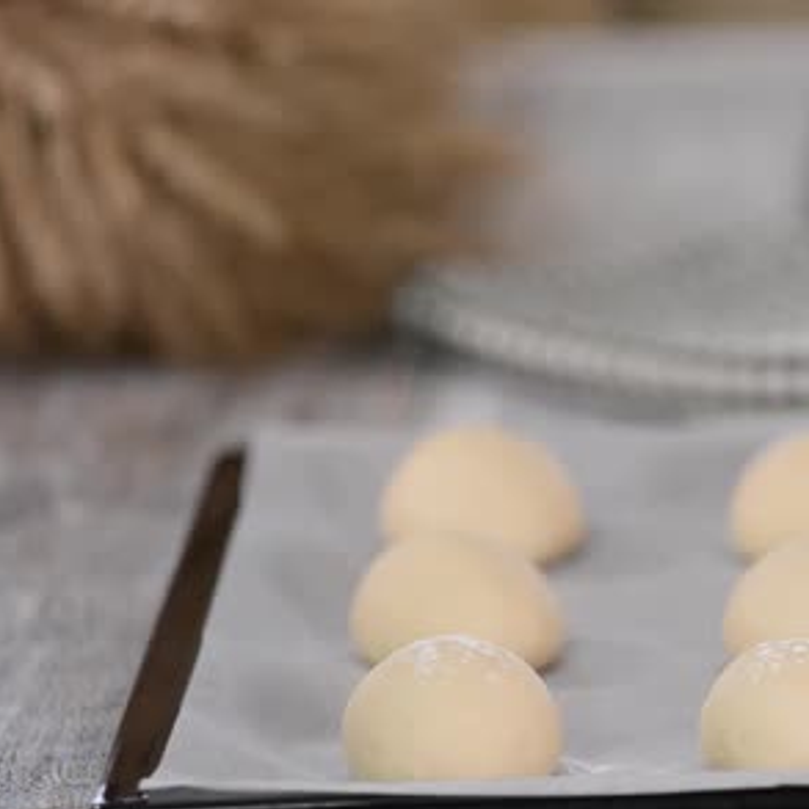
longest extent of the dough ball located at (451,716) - 6.3cm
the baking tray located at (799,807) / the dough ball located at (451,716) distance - 10.8cm
